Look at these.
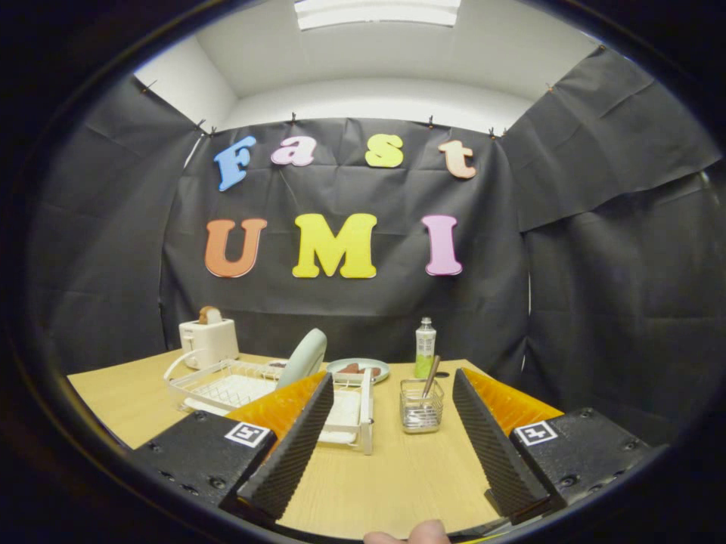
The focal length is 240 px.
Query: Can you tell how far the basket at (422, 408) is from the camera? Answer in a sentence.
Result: Relative to the camera, the basket at (422, 408) sits at a depth of 35.3cm.
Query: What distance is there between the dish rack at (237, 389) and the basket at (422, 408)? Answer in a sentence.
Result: Measured in 3D, the distance from the dish rack at (237, 389) to the basket at (422, 408) is 44.5cm.
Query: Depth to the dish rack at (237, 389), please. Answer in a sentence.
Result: The dish rack at (237, 389) is at a depth of 47.8cm.
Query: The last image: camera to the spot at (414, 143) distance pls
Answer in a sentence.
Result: Measured from the camera, the spot at (414, 143) is 109.8cm away.
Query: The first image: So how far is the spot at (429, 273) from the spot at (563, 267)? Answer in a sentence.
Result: The real-world distance between the spot at (429, 273) and the spot at (563, 267) is approximately 59.0cm.
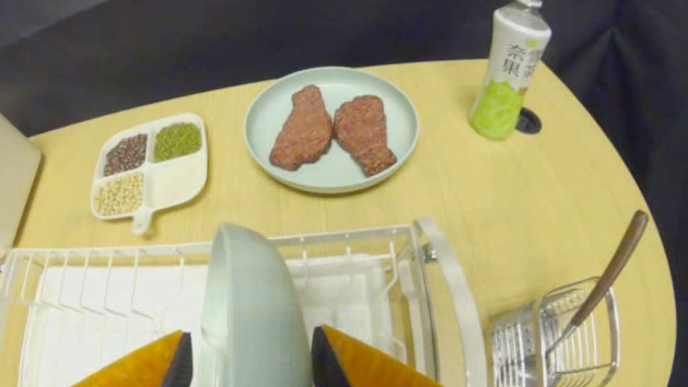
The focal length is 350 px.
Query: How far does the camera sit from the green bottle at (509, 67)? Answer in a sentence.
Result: The green bottle at (509, 67) has a depth from the camera of 32.1cm.
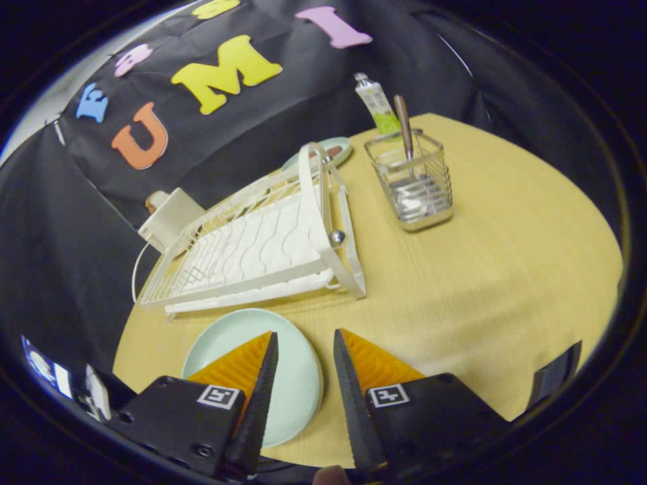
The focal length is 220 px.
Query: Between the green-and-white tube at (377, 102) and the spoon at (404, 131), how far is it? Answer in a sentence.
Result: The distance of the spoon at (404, 131) from the green-and-white tube at (377, 102) is about 25.4cm.
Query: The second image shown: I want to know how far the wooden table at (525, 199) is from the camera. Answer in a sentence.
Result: The wooden table at (525, 199) has a depth from the camera of 37.6cm.
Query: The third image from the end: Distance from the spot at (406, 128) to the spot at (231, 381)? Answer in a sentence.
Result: The Euclidean distance from the spot at (231, 381) to the spot at (406, 128) measures 149.5cm.
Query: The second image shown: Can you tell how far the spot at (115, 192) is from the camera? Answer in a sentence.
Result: The spot at (115, 192) appears at a camera distance of 35.8cm.
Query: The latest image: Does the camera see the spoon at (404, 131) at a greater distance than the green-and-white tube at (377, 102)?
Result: Nope
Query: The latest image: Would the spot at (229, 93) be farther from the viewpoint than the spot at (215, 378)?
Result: Yep
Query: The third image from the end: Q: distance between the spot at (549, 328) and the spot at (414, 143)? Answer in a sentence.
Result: The segment joining the spot at (549, 328) and the spot at (414, 143) has a length of 123.1cm.
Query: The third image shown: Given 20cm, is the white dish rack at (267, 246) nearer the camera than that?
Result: Nope
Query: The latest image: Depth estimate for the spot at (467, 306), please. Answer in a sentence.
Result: The estimated depth of the spot at (467, 306) from the camera is 16.1cm.
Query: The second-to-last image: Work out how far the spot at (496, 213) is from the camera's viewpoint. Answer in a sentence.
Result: The z-distance from the camera to the spot at (496, 213) is 36.5cm.
